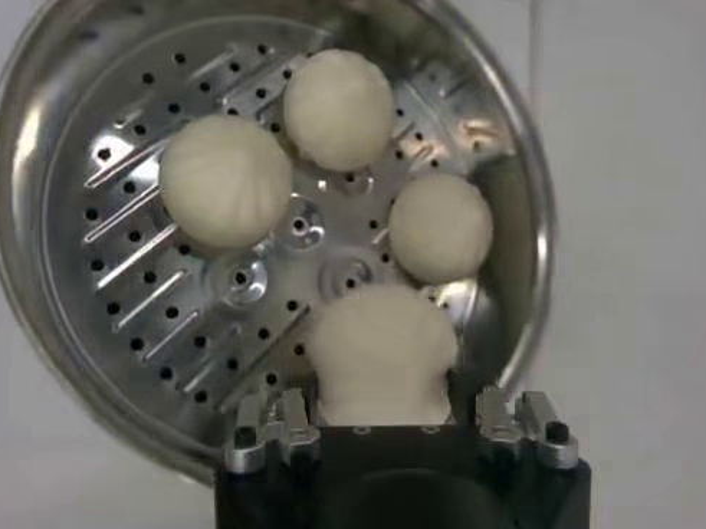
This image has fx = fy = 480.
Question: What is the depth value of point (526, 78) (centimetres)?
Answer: ~61.8cm

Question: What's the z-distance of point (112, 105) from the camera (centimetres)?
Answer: ~28.0cm

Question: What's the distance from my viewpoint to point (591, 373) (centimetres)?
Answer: ~47.2cm

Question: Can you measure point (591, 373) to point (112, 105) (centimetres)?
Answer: ~47.4cm

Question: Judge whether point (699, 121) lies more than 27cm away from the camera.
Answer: yes

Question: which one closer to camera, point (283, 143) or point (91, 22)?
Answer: point (91, 22)

